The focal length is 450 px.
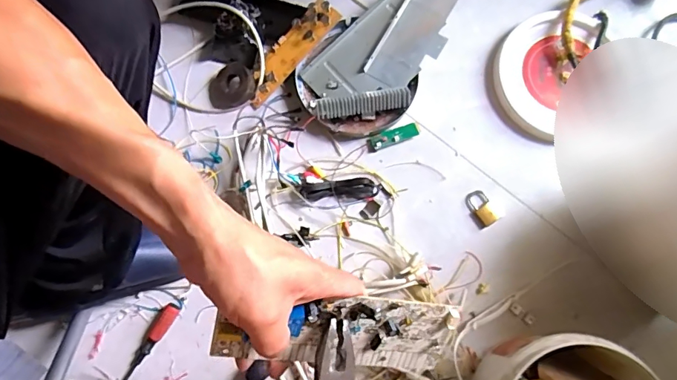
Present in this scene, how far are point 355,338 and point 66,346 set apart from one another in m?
0.445

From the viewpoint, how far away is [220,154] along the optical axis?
0.747 metres

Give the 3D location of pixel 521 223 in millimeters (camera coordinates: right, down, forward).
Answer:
(296, 54, 734)

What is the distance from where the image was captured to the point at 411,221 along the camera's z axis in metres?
0.730

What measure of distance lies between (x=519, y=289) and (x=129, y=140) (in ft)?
2.047

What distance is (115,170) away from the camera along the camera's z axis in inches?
11.17

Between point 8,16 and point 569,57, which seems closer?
point 8,16

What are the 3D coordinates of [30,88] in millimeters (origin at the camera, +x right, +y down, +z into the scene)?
(-179, -59, 263)

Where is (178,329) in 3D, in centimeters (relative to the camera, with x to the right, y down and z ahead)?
(-24.6, 21.4, 69.6)

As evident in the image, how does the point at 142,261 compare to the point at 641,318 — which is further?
the point at 641,318

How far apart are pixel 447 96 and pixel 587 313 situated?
0.412 metres

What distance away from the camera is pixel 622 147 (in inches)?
29.15

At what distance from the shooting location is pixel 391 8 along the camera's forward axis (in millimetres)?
759

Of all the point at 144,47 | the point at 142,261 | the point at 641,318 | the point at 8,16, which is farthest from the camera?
the point at 641,318

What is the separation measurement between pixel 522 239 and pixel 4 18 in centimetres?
70.0

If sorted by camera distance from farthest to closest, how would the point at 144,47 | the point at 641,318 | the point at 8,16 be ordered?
the point at 641,318 → the point at 144,47 → the point at 8,16

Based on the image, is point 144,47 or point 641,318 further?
point 641,318

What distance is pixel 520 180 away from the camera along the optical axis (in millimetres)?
753

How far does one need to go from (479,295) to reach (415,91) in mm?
345

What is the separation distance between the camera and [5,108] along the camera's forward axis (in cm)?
27.0

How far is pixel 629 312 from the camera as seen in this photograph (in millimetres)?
709

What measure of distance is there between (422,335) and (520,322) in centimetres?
40.1

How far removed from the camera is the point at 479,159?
2.496 ft
